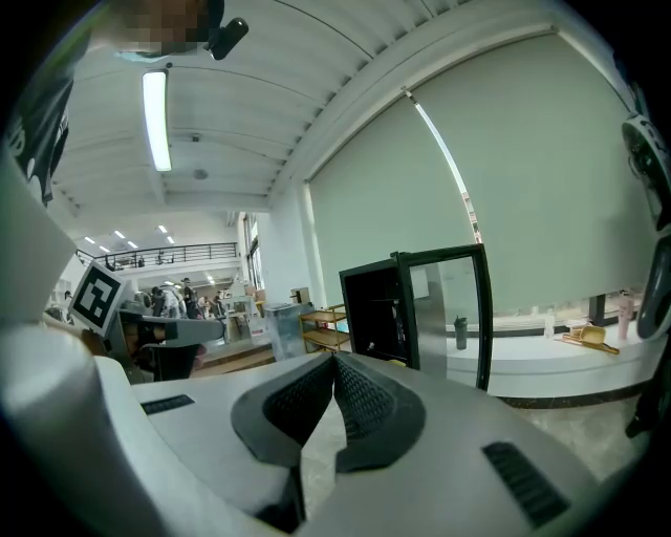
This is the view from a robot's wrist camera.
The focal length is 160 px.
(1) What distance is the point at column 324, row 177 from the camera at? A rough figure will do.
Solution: 2.0 meters.
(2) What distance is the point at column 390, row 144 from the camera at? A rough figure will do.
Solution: 1.3 meters.
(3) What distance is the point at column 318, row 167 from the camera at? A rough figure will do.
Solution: 2.0 meters.
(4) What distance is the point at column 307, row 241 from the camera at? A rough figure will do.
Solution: 2.2 meters.
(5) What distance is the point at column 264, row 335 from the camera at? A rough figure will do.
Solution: 2.4 meters.
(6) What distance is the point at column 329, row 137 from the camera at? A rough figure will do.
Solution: 1.6 meters.
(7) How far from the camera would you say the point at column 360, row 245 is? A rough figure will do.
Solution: 1.7 meters.
